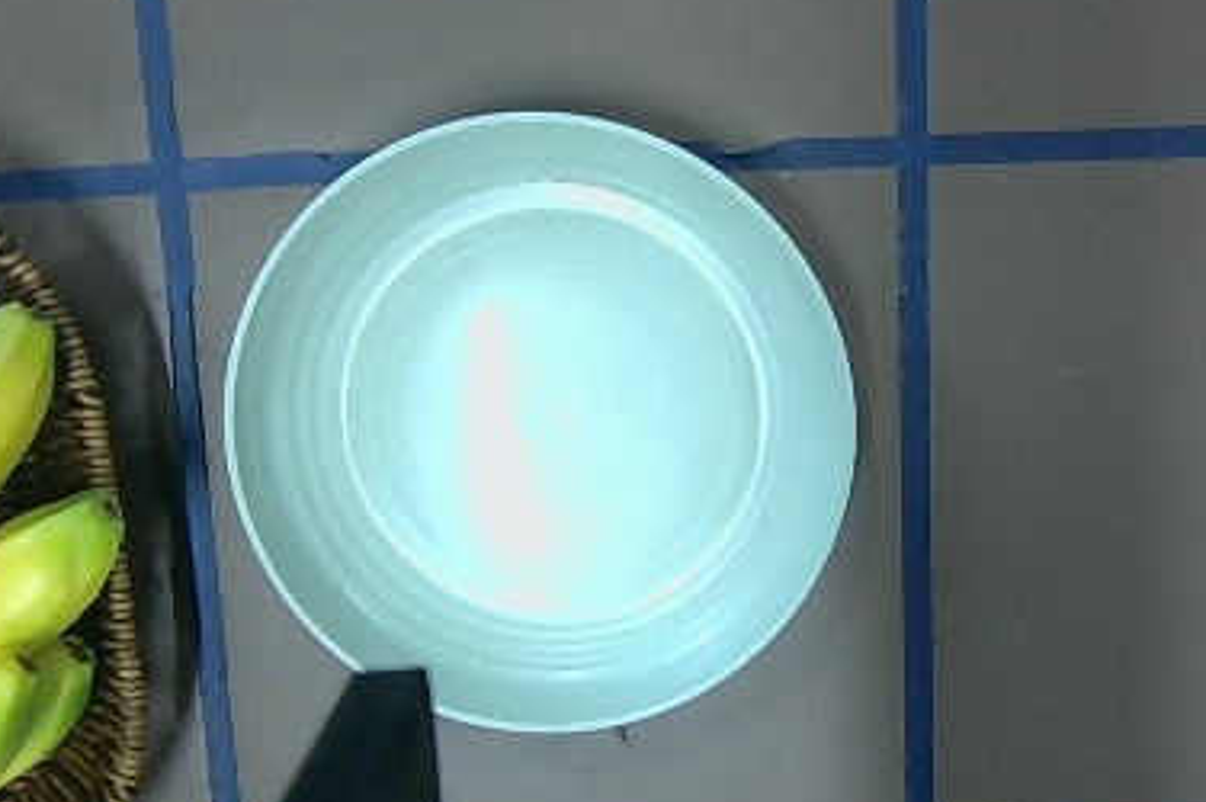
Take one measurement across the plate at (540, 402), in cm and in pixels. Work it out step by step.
Physical size ≈ 19.6 cm
Edges: (257, 278), (823, 560)
Size in pixels = √((823 − 257)² + (560 − 278)²) = 632 px
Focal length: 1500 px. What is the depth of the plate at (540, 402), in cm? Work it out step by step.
Distance from the camera = focal length × physical size ÷ size in pixels = 1500 × 19.6 ÷ 632 = 46.5 cm
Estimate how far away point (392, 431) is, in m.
0.483
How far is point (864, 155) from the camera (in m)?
0.477
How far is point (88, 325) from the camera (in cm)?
48.6
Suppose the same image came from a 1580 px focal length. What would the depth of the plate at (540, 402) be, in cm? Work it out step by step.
Distance from the camera = focal length × physical size ÷ size in pixels = 1580 × 19.6 ÷ 632 = 49.0 cm
